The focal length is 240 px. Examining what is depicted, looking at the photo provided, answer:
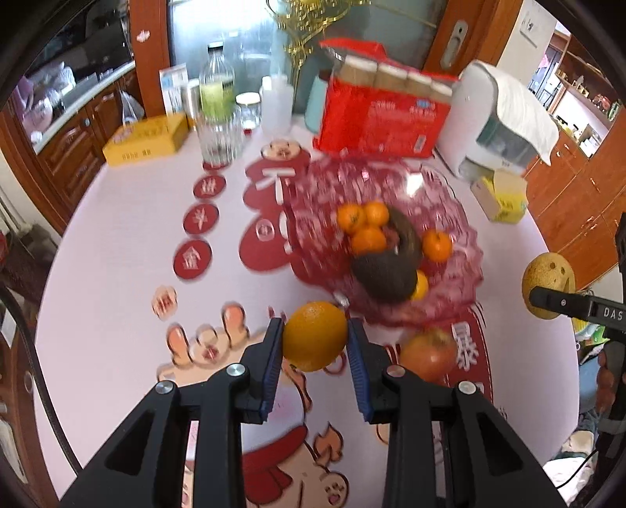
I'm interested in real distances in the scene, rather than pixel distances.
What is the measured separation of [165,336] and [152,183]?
0.906 feet

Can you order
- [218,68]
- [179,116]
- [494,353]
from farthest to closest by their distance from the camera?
[179,116] → [218,68] → [494,353]

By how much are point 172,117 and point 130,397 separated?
0.511m

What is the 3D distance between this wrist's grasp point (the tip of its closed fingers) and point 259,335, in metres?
0.147

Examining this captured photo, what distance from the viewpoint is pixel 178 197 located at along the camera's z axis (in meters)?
0.335

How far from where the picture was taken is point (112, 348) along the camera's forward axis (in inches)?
8.36

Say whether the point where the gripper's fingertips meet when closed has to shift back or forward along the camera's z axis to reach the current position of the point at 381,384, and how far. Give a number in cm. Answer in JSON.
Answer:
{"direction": "back", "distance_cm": 6.0}

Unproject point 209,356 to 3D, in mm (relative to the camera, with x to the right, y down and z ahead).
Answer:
(-114, 101, 237)

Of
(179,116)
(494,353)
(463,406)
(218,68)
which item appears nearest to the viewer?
(463,406)

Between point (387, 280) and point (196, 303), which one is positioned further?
point (196, 303)

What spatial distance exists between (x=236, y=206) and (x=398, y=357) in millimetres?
304

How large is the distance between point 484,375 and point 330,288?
0.924 ft

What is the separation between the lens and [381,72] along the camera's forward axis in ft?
0.978

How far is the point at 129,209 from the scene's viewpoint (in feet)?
1.024

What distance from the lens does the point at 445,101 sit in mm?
350

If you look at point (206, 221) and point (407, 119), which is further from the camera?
point (407, 119)

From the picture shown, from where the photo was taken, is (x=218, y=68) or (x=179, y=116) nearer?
(x=218, y=68)

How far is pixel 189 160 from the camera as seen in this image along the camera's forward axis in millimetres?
381

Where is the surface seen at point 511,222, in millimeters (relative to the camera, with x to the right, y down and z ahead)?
(495, -106, 436)

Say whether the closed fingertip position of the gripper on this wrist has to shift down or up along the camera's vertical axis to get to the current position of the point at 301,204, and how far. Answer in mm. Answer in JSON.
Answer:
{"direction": "up", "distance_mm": 107}

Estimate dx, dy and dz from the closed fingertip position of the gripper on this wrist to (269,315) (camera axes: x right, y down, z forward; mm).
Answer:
(-48, 23, 140)

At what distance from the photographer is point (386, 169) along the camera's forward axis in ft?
1.144

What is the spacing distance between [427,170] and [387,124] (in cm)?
15.8

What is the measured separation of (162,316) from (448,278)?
369mm

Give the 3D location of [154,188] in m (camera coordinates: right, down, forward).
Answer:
(-0.272, -0.133, 0.338)

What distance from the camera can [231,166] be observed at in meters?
0.382

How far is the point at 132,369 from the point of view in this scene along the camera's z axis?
20.8cm
